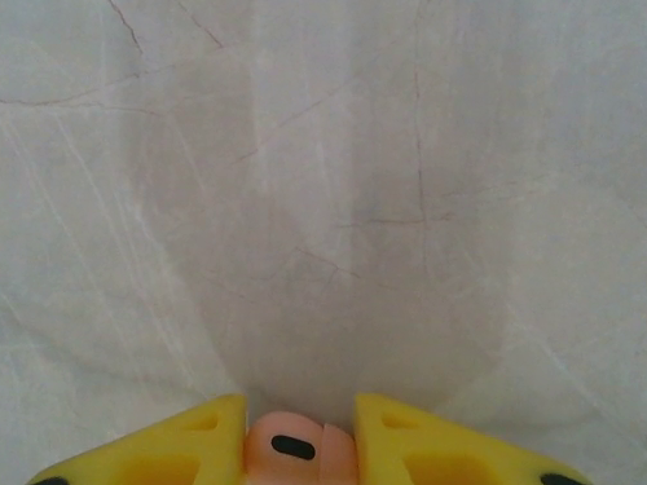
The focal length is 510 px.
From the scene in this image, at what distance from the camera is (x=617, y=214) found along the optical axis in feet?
0.29

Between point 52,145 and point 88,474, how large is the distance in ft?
0.22

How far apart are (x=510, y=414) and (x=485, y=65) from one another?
2.42 inches

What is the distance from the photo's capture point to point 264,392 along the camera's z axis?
0.10 m

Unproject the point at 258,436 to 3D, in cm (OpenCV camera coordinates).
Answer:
(-1.1, 3.3, 8.7)

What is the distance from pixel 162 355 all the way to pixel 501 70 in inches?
3.26

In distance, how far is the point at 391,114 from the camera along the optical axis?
9.3 centimetres

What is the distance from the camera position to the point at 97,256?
0.332ft

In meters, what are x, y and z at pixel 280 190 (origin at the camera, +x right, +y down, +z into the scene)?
(-0.008, -0.010, 0.096)

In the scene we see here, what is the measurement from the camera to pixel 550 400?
0.297 feet

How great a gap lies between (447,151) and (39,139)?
82 mm

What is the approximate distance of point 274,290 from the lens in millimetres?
96

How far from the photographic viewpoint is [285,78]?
0.10 m

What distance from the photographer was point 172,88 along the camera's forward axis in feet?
0.32
